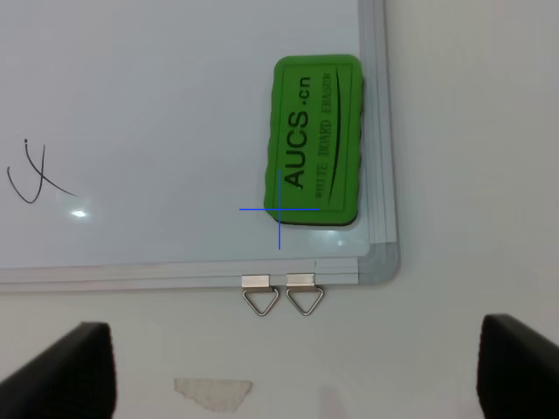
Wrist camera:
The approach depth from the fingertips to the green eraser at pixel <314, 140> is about 8.7 in.
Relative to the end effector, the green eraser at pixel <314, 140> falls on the right.
